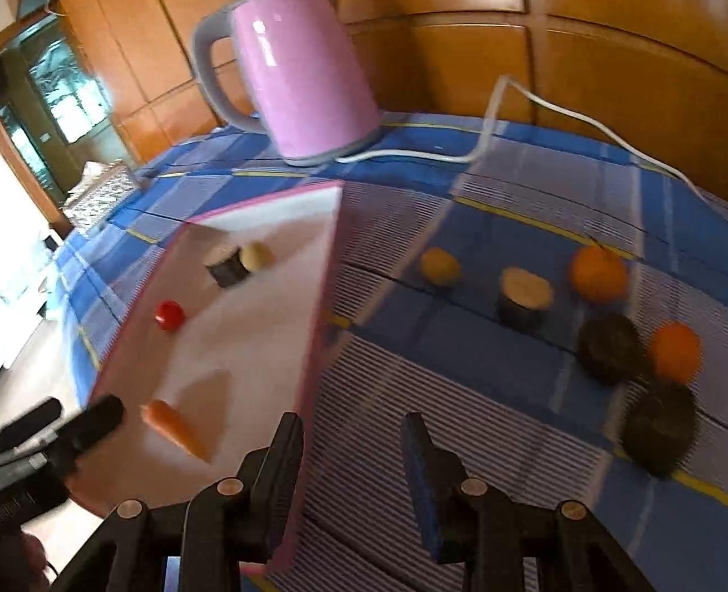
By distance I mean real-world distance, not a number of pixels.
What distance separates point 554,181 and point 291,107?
11.38 inches

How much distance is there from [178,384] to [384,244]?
0.613 feet

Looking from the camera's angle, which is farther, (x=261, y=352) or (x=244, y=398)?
(x=261, y=352)

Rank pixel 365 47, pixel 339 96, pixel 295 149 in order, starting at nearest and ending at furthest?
pixel 339 96 → pixel 295 149 → pixel 365 47

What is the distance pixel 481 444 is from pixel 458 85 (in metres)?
0.451

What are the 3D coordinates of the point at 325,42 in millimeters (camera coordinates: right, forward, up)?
(-38, 297, 279)

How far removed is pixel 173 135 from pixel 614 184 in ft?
3.747

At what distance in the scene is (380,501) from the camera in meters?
0.142

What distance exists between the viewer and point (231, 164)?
0.504 meters

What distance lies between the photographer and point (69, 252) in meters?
0.553

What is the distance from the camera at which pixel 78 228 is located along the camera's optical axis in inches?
20.13

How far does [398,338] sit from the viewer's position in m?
0.205

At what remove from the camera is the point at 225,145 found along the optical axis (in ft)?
1.980

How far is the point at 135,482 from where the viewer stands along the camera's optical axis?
0.166 metres

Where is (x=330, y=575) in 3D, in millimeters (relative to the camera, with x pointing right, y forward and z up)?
(-14, 120, -129)

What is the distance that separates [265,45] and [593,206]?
14.32 inches

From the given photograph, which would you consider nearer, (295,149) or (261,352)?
(261,352)

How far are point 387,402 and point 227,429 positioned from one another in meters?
0.097

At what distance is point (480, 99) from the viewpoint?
39.8cm

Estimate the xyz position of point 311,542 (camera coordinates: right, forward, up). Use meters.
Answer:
(-0.024, 0.132, -0.118)

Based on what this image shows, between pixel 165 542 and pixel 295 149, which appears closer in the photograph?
pixel 165 542

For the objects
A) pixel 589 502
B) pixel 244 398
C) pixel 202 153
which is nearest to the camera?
pixel 589 502

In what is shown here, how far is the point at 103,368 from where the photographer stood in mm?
210
